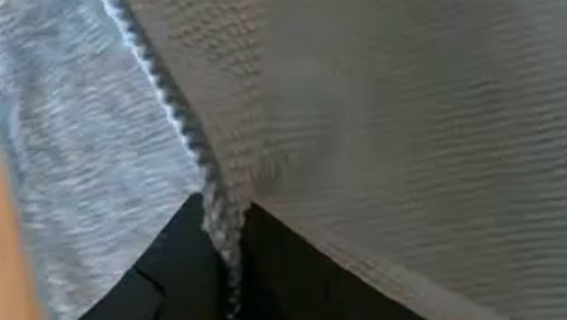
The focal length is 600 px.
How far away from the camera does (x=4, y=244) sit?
0.558 ft

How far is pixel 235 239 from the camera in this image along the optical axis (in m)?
0.088

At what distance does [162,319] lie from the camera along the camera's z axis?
0.205 feet

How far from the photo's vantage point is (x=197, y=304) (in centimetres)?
6.6

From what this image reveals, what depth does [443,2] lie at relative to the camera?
0.124 metres

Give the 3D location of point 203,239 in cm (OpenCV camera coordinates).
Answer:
(-1.2, 1.1, 8.5)

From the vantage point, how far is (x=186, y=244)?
82mm

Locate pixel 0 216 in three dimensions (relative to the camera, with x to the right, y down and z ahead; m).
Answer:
(-0.084, 0.017, 0.169)

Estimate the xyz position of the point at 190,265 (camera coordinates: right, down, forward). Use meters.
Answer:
(-0.012, 0.013, 0.076)

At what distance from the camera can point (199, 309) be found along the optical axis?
65 millimetres

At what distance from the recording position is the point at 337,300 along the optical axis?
70 millimetres

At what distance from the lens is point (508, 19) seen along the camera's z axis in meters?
0.125
